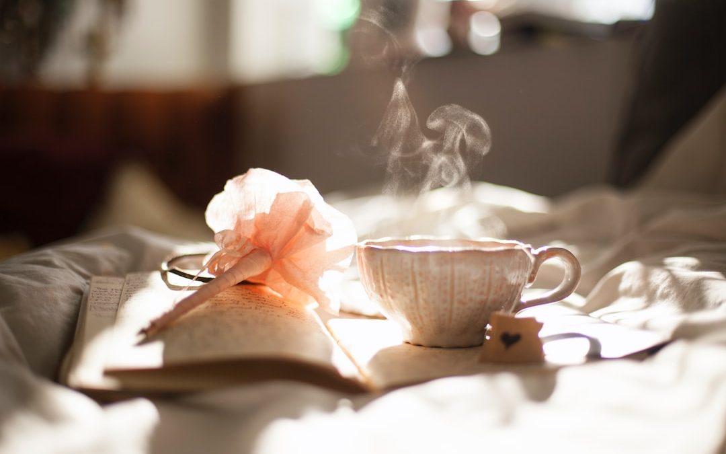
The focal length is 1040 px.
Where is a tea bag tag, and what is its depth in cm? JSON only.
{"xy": [513, 339], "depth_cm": 51.0}
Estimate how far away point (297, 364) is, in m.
0.490
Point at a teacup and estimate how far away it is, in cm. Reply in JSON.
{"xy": [455, 284], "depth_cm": 54.3}
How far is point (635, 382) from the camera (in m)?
0.479
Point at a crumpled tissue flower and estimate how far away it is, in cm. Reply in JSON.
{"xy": [273, 243], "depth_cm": 60.2}
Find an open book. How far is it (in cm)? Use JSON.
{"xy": [279, 342], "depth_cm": 49.8}
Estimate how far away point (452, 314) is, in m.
0.546
